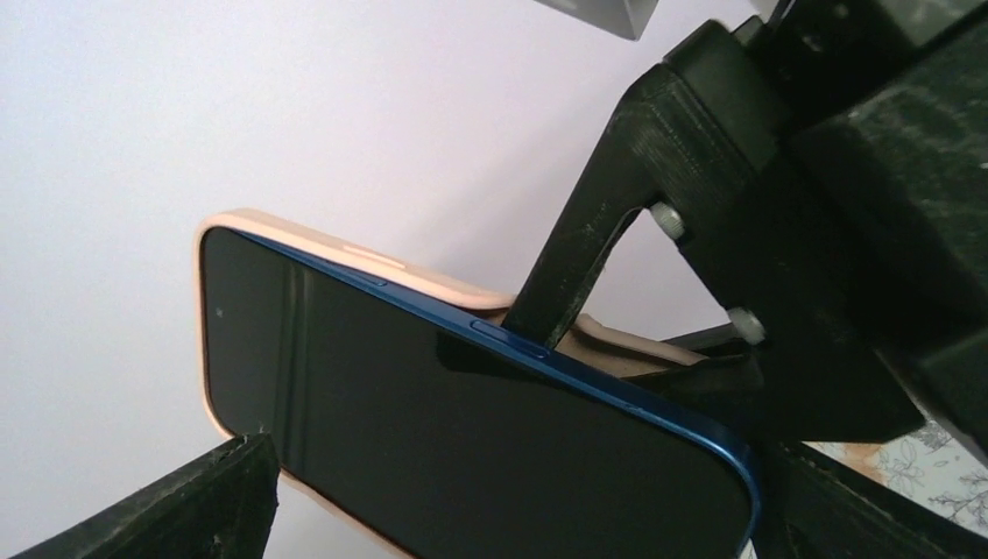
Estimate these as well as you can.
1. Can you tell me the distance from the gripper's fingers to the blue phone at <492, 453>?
1.5 centimetres.
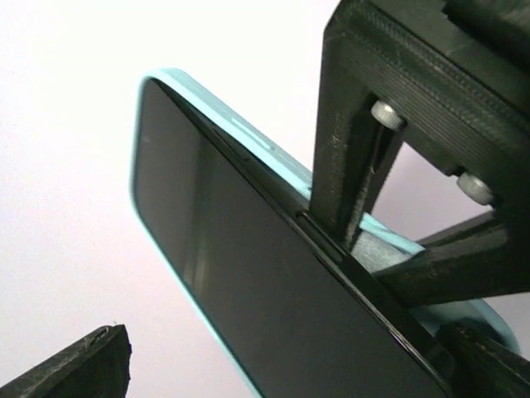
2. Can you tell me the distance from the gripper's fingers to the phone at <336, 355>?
2.0 centimetres.
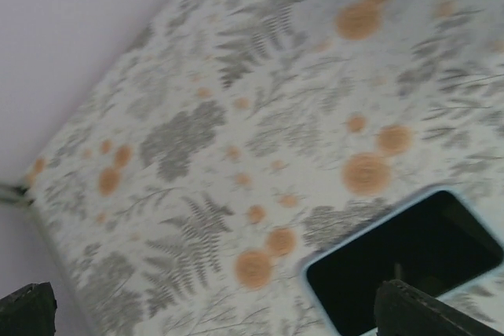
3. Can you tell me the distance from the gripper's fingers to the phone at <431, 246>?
26.8 centimetres.
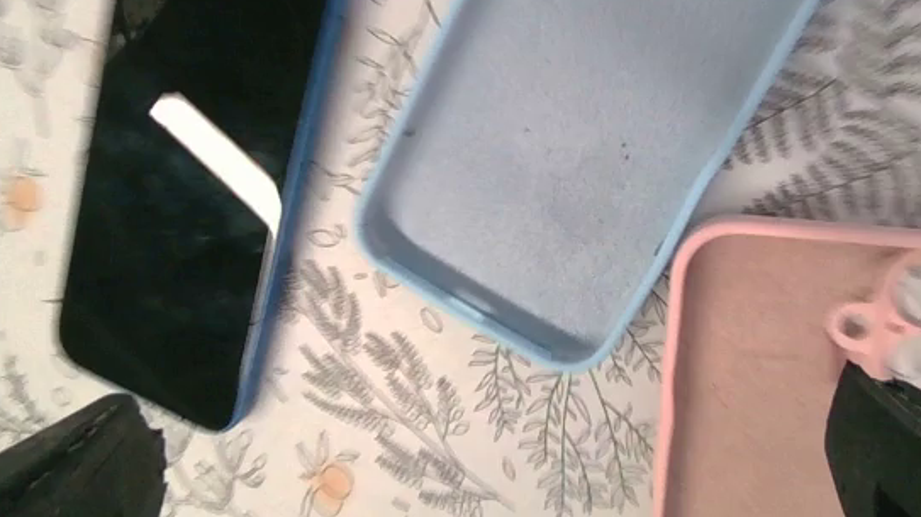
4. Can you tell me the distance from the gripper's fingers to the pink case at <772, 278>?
10.6 centimetres.
